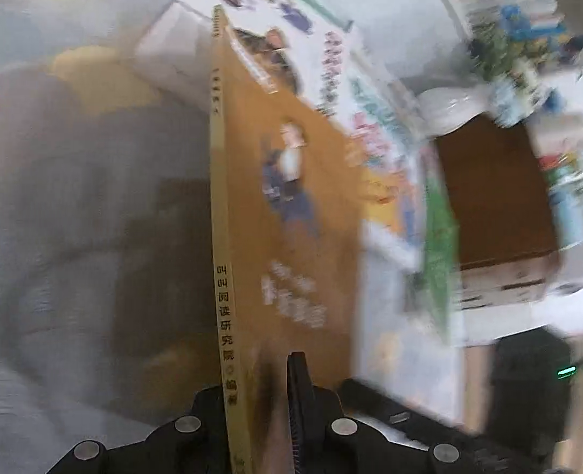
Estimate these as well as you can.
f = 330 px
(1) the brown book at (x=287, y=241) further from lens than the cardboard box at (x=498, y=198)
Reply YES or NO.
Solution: NO.
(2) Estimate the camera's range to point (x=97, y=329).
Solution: 10.4 cm.
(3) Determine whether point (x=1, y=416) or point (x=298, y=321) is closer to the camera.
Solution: Point (x=1, y=416).
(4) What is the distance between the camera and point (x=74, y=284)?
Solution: 10.1 cm.
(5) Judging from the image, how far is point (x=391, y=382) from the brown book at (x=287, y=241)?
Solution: 19.1 cm.
